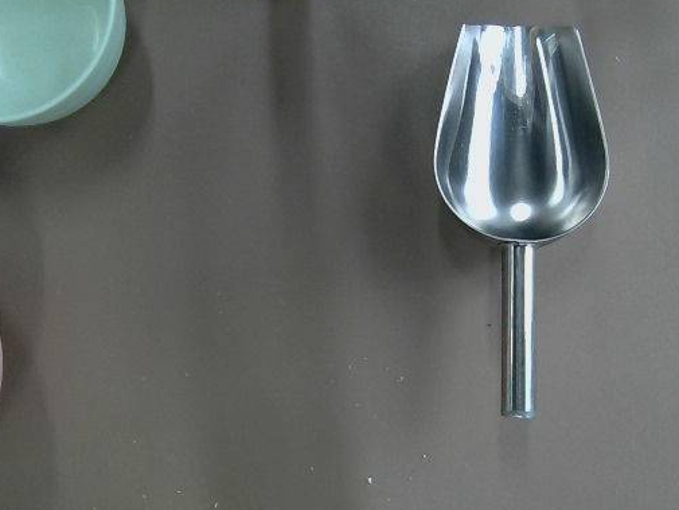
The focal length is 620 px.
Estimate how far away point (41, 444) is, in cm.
39.3
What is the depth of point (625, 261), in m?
0.383
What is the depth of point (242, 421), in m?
0.389
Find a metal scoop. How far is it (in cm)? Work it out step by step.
Pixel: (519, 147)
Edges: (521, 27), (521, 416)
Size in pixels = 416 - 27 = 389 px
True size ~ 23.1 cm
Depth = focal length * true size / size in pixels = 620 * 23.1 / 389 = 36.8 cm
